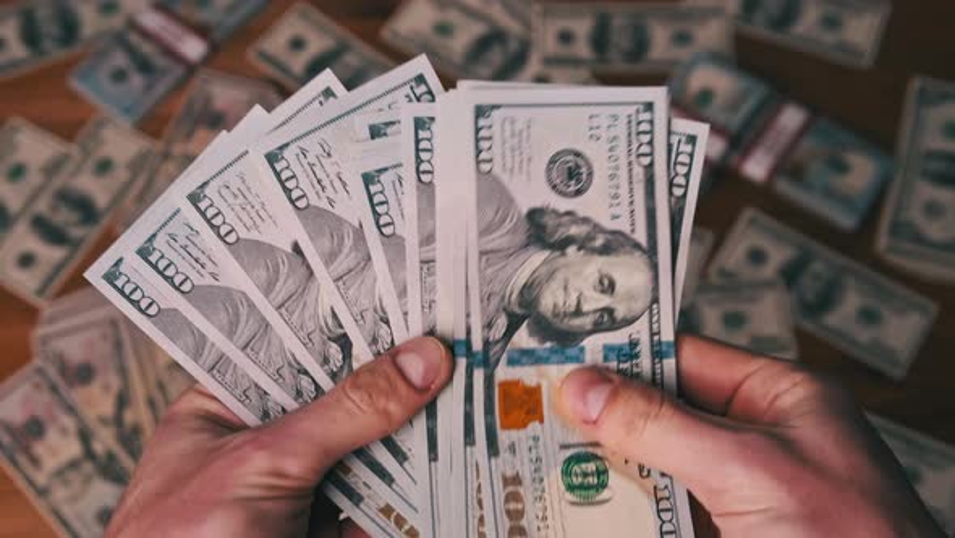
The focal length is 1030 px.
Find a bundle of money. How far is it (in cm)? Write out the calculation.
Location: (782, 141)
Edges: (675, 72), (874, 203)
Span in the image = sqrt((874 - 675)**2 + (203 - 72)**2) = 238 px
Real span ~ 14.5 cm
Depth = focal length * real span / span in the image = 1030 * 14.5 / 238 = 62.8 cm
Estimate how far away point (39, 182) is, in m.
0.640
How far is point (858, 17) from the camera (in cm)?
65.5
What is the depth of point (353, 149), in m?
0.454
